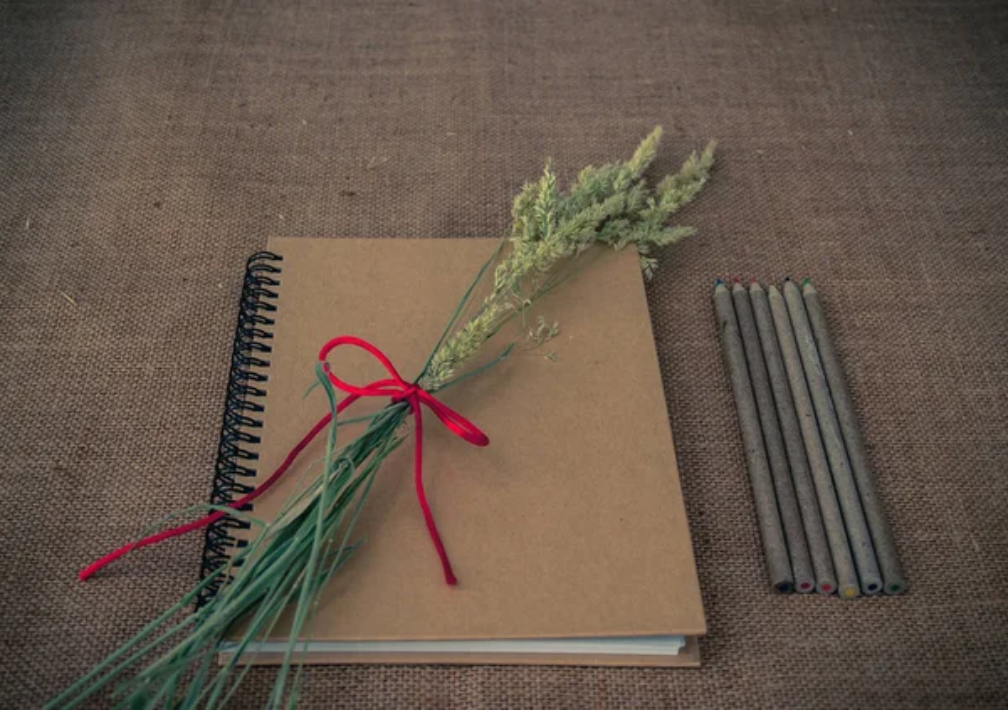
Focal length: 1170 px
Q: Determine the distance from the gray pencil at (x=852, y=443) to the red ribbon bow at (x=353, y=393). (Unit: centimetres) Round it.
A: 18 cm
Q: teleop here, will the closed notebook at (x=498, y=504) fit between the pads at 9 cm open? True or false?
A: False
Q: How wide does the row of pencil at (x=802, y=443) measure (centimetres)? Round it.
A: 4 cm
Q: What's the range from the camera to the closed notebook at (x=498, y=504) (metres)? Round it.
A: 0.40 m
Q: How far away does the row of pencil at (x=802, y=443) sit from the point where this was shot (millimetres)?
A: 422 mm
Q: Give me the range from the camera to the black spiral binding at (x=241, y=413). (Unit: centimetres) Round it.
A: 42 cm
